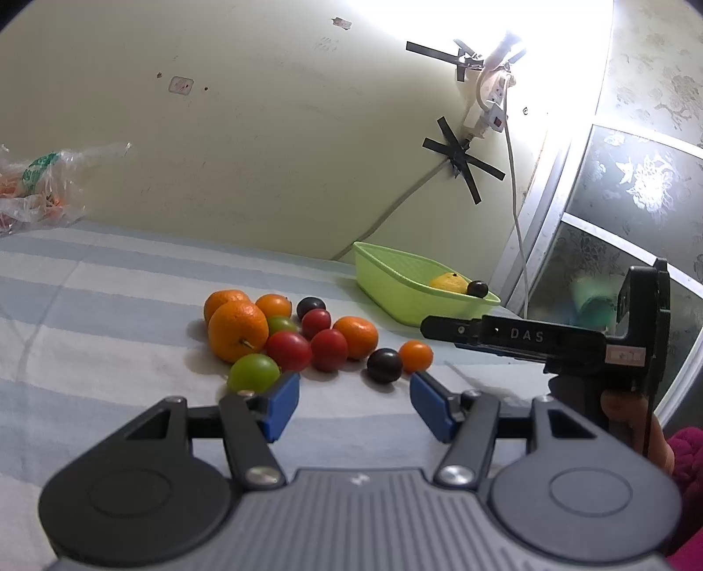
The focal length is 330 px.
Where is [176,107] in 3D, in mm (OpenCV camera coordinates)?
(-255, -272, 346)

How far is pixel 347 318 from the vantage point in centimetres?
26.0

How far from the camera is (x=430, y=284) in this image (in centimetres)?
40.8

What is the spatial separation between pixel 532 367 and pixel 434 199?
1.214ft

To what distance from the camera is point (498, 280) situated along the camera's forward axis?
2.509ft

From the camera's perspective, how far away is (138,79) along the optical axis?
11.65 inches

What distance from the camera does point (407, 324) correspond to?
14.65 inches

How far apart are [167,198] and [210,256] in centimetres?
13.5

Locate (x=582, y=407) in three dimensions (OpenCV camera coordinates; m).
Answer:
(0.153, 0.072, 0.177)

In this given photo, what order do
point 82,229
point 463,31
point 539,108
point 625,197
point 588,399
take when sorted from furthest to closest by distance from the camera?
point 539,108 > point 625,197 > point 463,31 > point 82,229 > point 588,399

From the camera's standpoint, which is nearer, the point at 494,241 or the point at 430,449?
the point at 430,449

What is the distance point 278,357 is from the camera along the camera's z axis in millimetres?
205

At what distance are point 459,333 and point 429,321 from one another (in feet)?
0.097

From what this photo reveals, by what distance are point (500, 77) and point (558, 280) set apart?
47.5 cm

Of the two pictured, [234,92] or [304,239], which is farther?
[304,239]

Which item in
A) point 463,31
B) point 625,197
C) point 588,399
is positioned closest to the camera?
point 588,399

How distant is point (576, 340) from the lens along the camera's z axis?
171mm

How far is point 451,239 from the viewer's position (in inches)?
26.12

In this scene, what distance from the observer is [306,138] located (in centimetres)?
45.1

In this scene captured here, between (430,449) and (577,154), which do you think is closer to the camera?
(430,449)

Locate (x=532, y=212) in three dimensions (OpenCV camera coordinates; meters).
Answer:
(0.417, -0.214, 0.686)

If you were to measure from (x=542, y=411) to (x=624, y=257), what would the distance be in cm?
69.4

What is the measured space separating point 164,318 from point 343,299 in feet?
0.689
